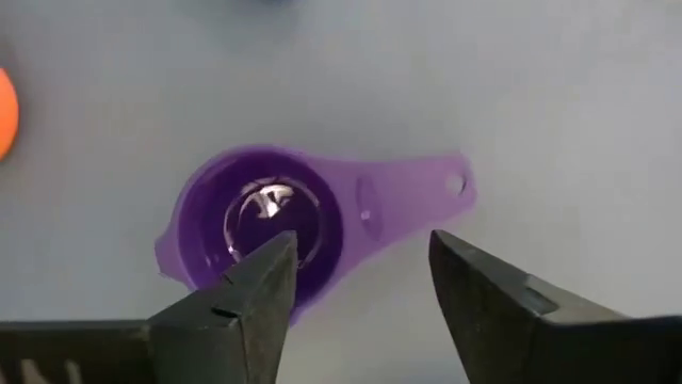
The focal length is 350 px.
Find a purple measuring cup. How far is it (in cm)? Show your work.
Position in the image: (266, 190)
Edges: (312, 303), (318, 158)
Size in pixels = sqrt((318 - 312)**2 + (303 - 158)**2) = 145 px
Physical size ~ 7.6 cm
Distance from the camera = focal length * physical size / size in pixels = 350 * 7.6 / 145 = 18.3 cm
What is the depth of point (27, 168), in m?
0.20
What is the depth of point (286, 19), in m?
0.20
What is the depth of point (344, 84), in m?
0.19
